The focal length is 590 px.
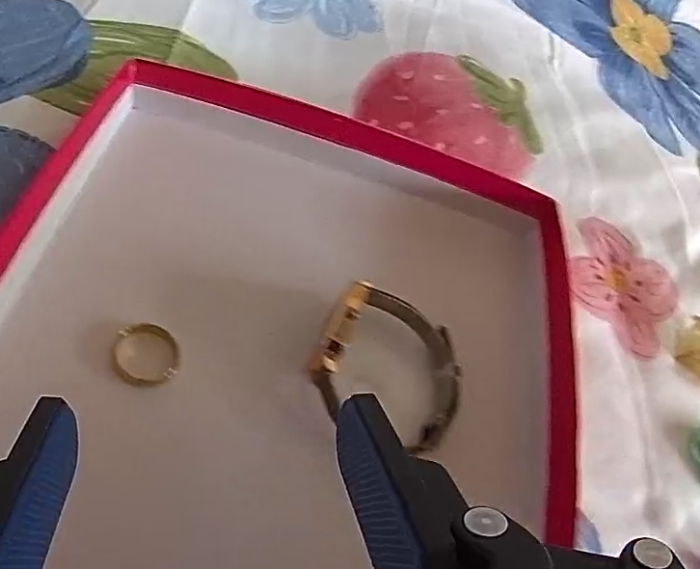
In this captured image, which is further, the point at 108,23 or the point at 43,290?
the point at 108,23

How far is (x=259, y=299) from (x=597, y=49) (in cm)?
37.1

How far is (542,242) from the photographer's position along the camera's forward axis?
27.5 cm

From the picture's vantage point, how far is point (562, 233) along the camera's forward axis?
0.263 m

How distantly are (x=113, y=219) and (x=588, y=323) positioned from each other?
22.3cm

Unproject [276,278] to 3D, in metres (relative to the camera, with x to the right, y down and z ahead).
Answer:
(-0.029, -0.002, 0.231)

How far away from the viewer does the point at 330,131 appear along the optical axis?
0.265 m

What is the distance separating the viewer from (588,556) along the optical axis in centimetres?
8.1

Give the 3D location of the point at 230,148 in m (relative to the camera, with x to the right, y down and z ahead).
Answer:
(-0.052, -0.061, 0.258)

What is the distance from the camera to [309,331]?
0.732 feet

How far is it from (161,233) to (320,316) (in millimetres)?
70

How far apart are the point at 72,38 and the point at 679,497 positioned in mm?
369

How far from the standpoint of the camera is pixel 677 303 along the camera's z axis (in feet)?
1.016

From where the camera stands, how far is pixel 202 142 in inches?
10.03

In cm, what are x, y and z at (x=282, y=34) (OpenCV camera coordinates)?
(-3.5, -14.4, 32.2)

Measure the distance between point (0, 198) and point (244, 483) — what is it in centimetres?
13.9

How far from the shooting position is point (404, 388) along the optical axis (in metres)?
0.223

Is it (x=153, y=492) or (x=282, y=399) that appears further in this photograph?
(x=282, y=399)

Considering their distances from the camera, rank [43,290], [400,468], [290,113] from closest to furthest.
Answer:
[400,468], [43,290], [290,113]

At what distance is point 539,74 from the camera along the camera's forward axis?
369 millimetres

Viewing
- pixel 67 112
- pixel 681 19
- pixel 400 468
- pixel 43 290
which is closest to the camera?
pixel 400 468

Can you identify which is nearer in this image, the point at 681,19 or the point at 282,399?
the point at 282,399

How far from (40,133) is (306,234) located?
4.74 inches
